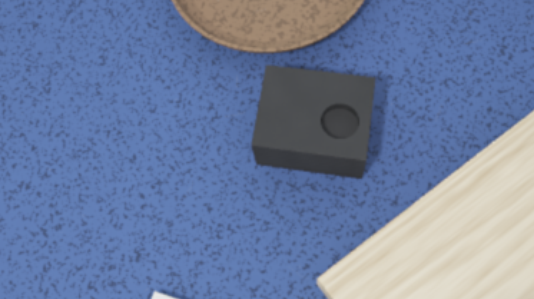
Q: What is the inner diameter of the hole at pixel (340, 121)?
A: 24 mm
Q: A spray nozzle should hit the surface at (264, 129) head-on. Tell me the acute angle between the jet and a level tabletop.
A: 90 degrees
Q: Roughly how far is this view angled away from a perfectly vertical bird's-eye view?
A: 20 degrees
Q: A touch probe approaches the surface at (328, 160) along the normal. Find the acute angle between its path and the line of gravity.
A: 88 degrees
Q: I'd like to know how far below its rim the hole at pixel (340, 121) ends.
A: 8 mm
